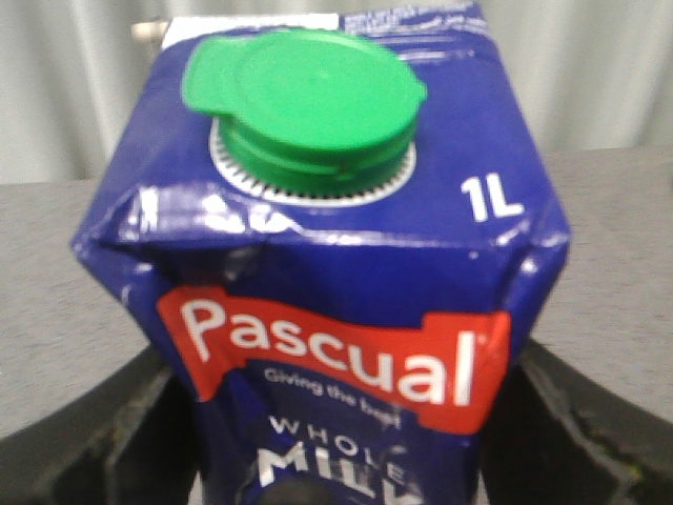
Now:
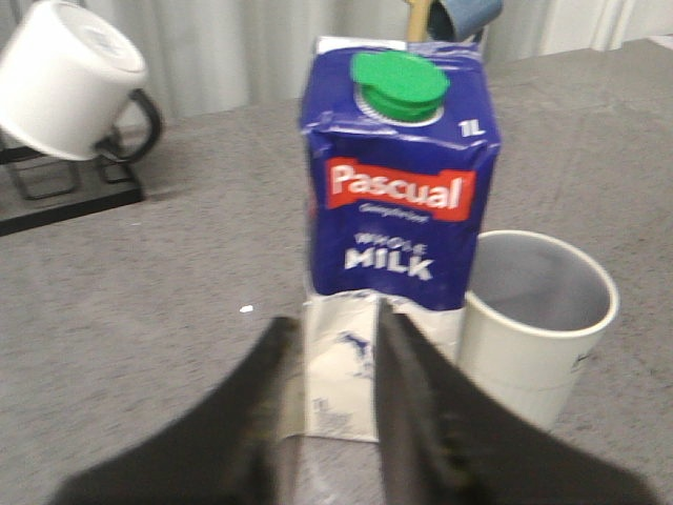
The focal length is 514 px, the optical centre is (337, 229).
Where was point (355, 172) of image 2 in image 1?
moved
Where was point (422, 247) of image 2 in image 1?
moved
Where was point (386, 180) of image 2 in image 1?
moved
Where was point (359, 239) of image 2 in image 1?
moved
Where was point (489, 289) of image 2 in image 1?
out of view
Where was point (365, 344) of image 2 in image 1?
out of view
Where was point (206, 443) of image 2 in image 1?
on the gripper
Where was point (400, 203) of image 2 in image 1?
moved
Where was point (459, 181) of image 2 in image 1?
moved
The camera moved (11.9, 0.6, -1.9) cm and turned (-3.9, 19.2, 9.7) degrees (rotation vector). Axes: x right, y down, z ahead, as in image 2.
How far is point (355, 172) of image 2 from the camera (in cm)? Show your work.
Match in image 1: it moved, so can't triangulate
Estimated depth ≈ 18.8 cm
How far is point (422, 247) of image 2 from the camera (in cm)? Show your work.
Match in image 1: it moved, so can't triangulate
Estimated depth ≈ 20.5 cm
